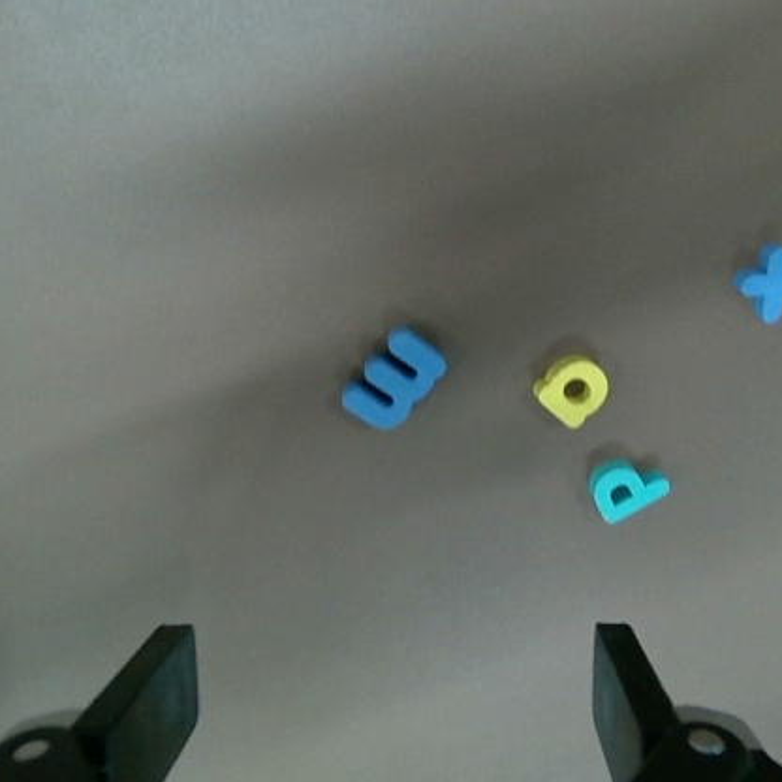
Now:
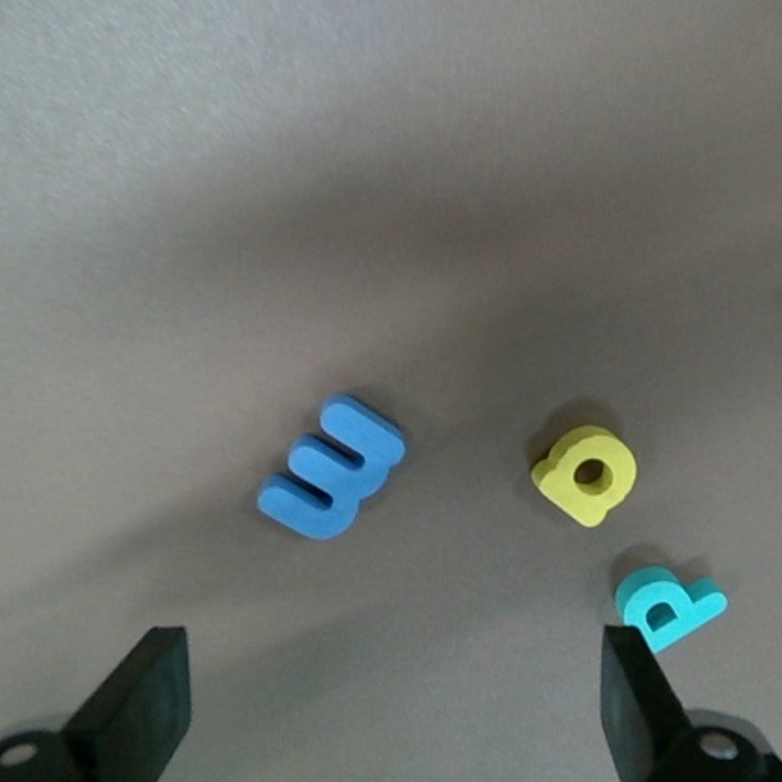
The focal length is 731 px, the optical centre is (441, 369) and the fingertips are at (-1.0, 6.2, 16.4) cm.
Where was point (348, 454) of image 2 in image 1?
[406, 369]
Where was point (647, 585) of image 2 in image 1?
[612, 471]
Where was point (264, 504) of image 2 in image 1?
[345, 403]
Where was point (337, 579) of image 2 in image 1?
[391, 459]
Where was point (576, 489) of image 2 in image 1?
[564, 400]
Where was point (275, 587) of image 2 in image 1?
[347, 463]
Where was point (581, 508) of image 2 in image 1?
[567, 414]
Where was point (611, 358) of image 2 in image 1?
[594, 306]
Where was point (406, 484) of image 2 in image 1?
[445, 391]
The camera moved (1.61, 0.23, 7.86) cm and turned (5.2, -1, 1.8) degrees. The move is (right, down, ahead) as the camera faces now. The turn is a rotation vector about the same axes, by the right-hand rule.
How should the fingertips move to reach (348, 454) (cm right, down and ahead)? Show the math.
Same point in image 1: (406, 369)
Lens distortion: small
With the camera's turn undone = (406, 369) rotated by (-5.2, 1, -1.8) degrees = (420, 436)
Shift in x = 420 − 348 = 72 px
Pixels from centre = 420 − 441 = -21 px
Depth = (focal length × move right − pixels from centre × move ahead) ÷ shift = (731 × 1.61 − (-21) × 7.86) ÷ 72 = (1176.91 − (-165.06)) ÷ 72 = 1341.97 ÷ 72 = 18.6 cm
Right of the camera = (x − centre x) × depth ÷ focal length = (348 − 441) × 18.6 ÷ 731 = -2.4 cm
Down from the camera = (y − centre y) × depth ÷ focal length = (454 − 369) × 18.6 ÷ 731 = 2.2 cm
Offset = (right, down, depth) − fingertips = (-2.4, 2.2, 18.6) − (-1.0, 6.2, 16.4) = (-1.4, -4.0, 2.2) cm
Is that point where the fingertips would close? no
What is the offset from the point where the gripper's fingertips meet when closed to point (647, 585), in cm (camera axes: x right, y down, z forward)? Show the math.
Same point in image 1: (612, 471)
Lens distortion: small
With the camera's turn undone = (612, 471) rotated by (-5.2, 1, -1.8) degrees = (633, 534)
Shift in y = 534 − 585 = -51 px
Pixels from centre = 534 − 369 = 165 px
Depth = (focal length × move down − pixels from centre × move ahead) ÷ shift = (731 × 0.23 − 165 × 7.86) ÷ (-51) = (168.13 − 1296.9) ÷ (-51) = -1128.77 ÷ (-51) = 22.1 cm
Right of the camera = (x − centre x) × depth ÷ focal length = (647 − 441) × 22.1 ÷ 731 = 6.2 cm
Down from the camera = (y − centre y) × depth ÷ focal length = (585 − 369) × 22.1 ÷ 731 = 6.5 cm
Offset = (right, down, depth) − fingertips = (6.2, 6.5, 22.1) − (-1.0, 6.2, 16.4) = (7.2, 0.3, 5.7) cm
Is that point where the fingertips would close? no
